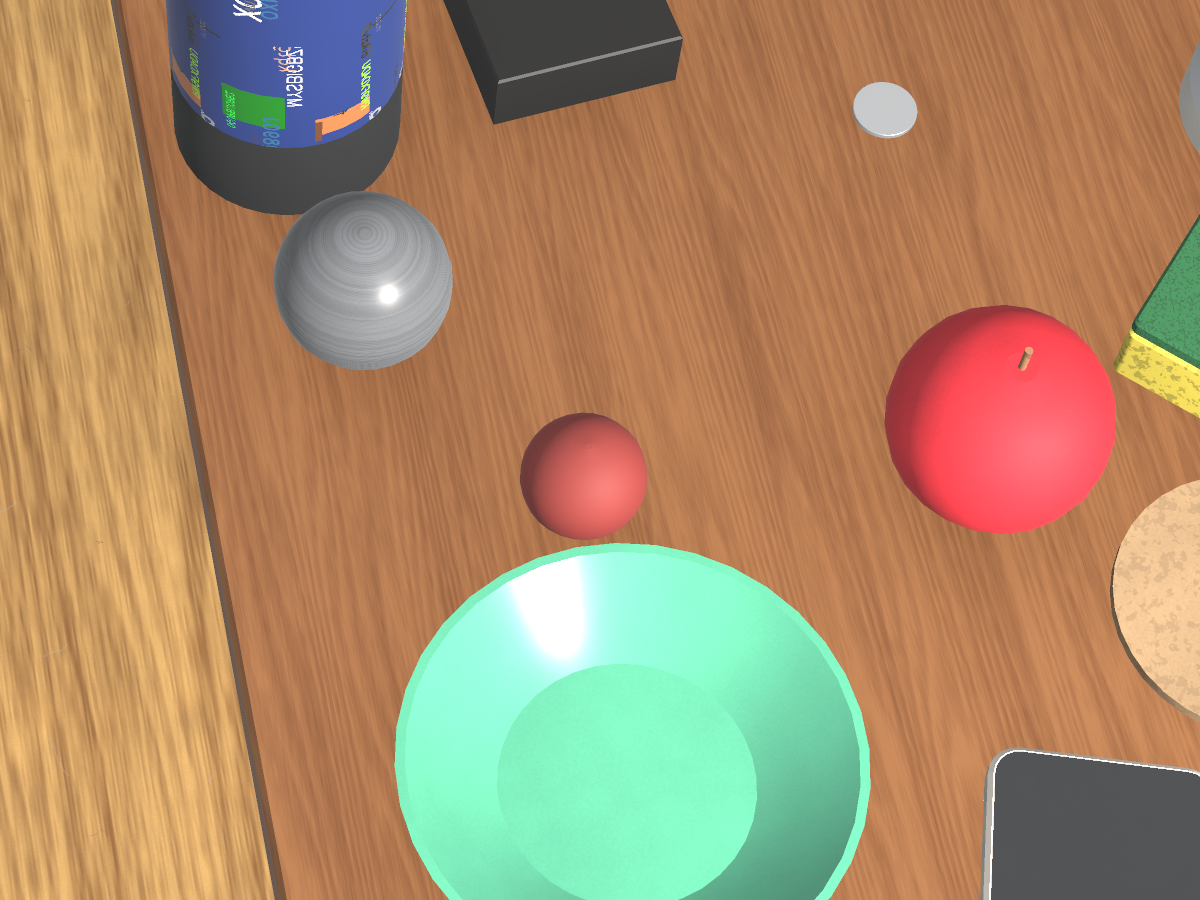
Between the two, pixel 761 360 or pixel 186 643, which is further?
pixel 186 643

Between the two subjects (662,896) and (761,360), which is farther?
(761,360)

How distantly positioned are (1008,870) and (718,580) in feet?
0.405

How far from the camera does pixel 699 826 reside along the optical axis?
90.7 centimetres

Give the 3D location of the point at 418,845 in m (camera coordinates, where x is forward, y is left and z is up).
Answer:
(0.875, 0.053, -0.115)

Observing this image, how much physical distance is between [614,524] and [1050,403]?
138 millimetres

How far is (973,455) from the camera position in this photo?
91.7cm

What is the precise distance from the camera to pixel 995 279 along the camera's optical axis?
39.89 inches

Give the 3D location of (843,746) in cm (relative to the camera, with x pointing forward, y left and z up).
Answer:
(90.5, -7.3, -8.9)

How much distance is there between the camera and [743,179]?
1.023 m

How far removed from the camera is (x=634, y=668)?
93.0 centimetres

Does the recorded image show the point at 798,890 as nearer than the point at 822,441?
Yes

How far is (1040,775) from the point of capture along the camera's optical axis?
0.920m

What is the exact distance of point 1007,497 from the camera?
92.3cm

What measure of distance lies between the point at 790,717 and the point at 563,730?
2.72 inches

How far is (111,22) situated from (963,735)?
1132 millimetres

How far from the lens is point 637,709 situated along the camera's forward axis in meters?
0.923
